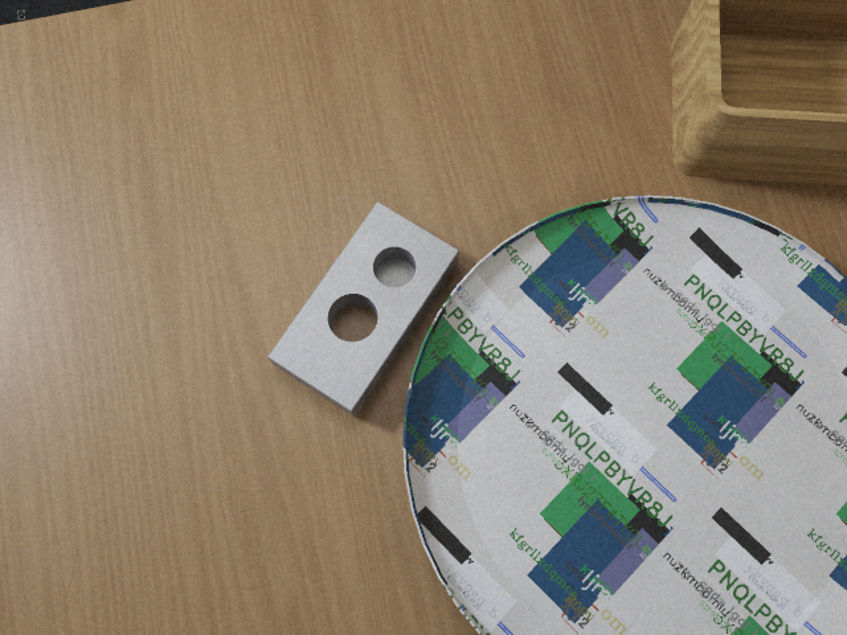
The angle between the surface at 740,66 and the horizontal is 0 deg.
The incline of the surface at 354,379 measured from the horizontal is 0 deg.
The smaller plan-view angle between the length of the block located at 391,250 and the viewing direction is 34 deg.
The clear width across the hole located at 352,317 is 2.7 cm.
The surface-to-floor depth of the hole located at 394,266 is 1.9 cm.
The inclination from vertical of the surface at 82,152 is 90 deg.
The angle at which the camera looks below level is 75 deg.
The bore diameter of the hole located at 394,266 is 2.3 cm.
